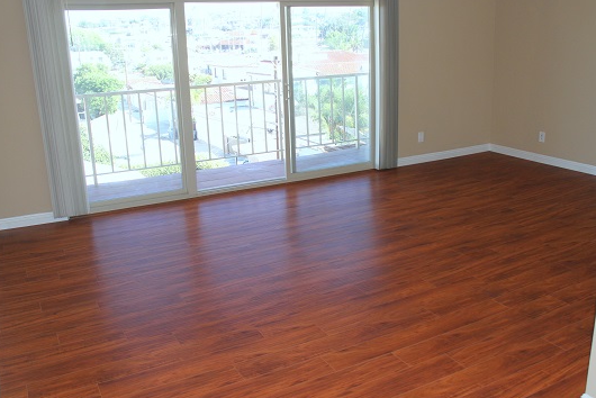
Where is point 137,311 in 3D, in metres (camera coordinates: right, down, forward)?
(-0.96, 0.68, 3.50)

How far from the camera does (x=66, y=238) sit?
4.76m

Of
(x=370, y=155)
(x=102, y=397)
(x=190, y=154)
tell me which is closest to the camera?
(x=102, y=397)

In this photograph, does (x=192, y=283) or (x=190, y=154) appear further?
(x=190, y=154)

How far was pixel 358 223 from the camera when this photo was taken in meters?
4.92

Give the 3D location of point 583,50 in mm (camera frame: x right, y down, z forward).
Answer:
(2980, -1557, 5998)

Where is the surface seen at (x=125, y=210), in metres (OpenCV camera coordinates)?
(-1.62, 0.11, 5.45)

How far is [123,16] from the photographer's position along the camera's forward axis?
5.18 m

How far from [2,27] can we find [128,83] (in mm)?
1134

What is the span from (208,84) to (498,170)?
11.0 feet

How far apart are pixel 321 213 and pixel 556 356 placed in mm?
2681

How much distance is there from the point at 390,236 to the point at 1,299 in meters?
2.79

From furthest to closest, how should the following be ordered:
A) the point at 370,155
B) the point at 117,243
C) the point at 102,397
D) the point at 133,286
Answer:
the point at 370,155
the point at 117,243
the point at 133,286
the point at 102,397

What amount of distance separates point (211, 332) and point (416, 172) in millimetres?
3920

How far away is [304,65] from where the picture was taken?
6117 millimetres

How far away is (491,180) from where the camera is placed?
6120 millimetres

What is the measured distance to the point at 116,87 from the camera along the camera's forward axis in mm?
5408

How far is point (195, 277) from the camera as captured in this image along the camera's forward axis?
397cm

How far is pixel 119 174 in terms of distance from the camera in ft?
19.1

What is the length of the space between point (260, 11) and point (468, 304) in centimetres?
372

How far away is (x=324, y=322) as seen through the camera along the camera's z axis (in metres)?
3.29

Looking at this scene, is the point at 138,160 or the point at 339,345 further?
the point at 138,160

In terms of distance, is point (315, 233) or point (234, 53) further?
point (234, 53)
